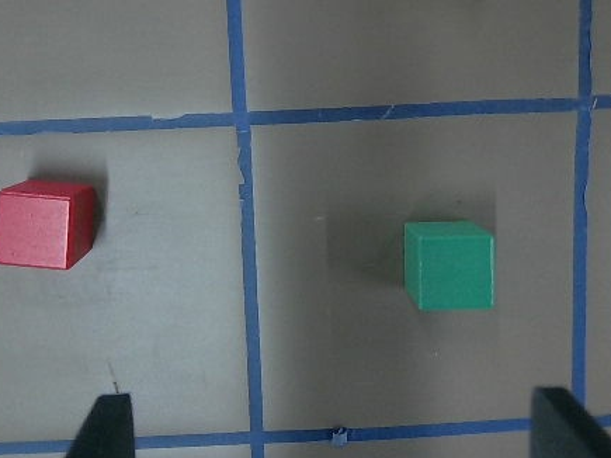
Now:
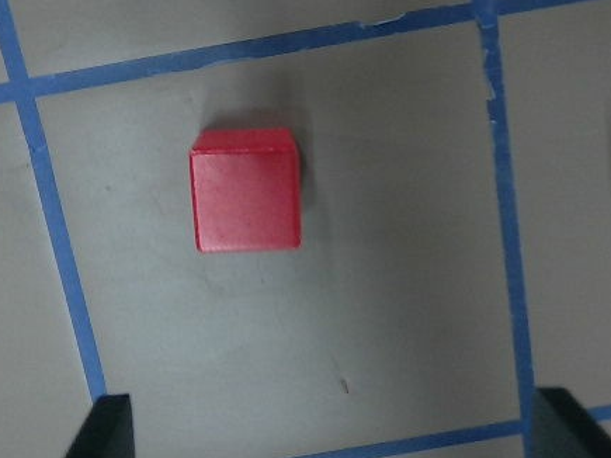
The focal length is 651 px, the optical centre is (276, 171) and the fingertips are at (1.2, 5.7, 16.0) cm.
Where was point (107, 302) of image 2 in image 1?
out of view
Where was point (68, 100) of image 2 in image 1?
out of view
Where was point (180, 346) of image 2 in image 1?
out of view
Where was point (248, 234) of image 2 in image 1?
[33, 254]
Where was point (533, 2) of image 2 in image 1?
[276, 118]
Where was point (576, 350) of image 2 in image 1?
[296, 381]
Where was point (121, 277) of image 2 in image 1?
out of view
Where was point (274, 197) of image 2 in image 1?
[55, 230]
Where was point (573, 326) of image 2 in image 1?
[294, 362]
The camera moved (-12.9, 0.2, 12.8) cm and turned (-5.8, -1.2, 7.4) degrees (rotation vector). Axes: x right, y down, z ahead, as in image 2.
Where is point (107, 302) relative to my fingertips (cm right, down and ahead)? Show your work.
In image 1: out of view, so can't triangulate
Estimated depth ≈ 36.1 cm
Right of the camera = (x - centre x) · depth / focal length = (107 - 276) · 36.1 / 651 = -9.4 cm
Down from the camera = (y - centre y) · depth / focal length = (302 - 171) · 36.1 / 651 = 7.3 cm
Offset = (right, down, depth) - fingertips = (-9.4, 7.3, 36.1) - (1.2, 5.7, 16.0) = (-10.6, 1.6, 20.1) cm
Between the fingers? no
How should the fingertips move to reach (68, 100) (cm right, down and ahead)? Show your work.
In image 1: out of view, so can't triangulate
Estimated depth ≈ 33.5 cm
Right of the camera = (x - centre x) · depth / focal length = (68 - 276) · 33.5 / 651 = -10.7 cm
Down from the camera = (y - centre y) · depth / focal length = (100 - 171) · 33.5 / 651 = -3.7 cm
Offset = (right, down, depth) - fingertips = (-10.7, -3.7, 33.5) - (1.2, 5.7, 16.0) = (-11.9, -9.4, 17.5) cm
Between the fingers? no
